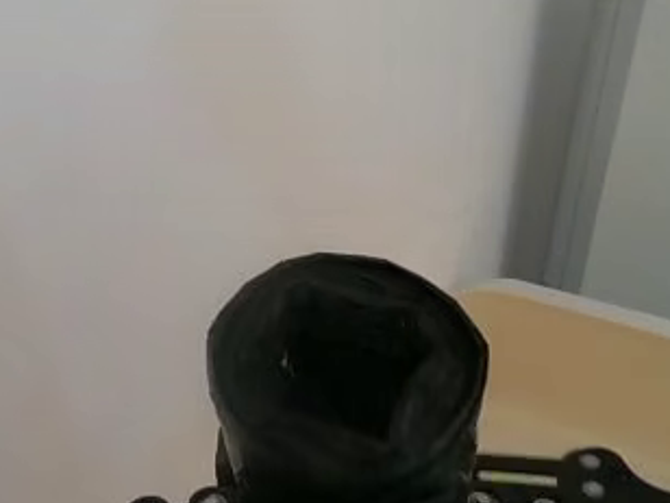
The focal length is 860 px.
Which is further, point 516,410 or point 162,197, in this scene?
point 516,410

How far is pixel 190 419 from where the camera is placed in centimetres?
31.9

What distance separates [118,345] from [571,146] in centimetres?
75.2

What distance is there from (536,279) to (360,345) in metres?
0.871

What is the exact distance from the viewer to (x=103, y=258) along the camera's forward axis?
250mm

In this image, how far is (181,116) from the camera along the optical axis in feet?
0.887

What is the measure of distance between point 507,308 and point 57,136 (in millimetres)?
351

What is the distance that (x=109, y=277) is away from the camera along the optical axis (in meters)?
0.256

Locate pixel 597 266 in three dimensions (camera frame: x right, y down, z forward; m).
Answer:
(0.292, 0.018, 0.963)

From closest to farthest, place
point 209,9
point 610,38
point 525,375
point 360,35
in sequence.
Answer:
point 209,9 → point 360,35 → point 525,375 → point 610,38

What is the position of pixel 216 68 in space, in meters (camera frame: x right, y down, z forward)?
(-0.038, -0.058, 0.282)

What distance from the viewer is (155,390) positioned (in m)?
0.293

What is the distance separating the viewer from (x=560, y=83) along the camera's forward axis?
830 mm

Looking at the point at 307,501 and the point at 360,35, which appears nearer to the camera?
the point at 307,501

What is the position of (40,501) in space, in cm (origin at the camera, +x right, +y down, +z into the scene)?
(-8.8, 7.4, 24.7)

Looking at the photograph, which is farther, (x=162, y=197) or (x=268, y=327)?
(x=162, y=197)

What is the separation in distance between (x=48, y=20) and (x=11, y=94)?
2.1 cm

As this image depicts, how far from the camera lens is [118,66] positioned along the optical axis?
238mm

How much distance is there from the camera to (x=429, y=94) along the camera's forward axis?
0.488m

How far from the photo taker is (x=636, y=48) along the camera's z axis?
883 millimetres

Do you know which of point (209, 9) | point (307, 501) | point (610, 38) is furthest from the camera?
point (610, 38)

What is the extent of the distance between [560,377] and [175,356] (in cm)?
29.1

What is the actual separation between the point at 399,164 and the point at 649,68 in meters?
0.521
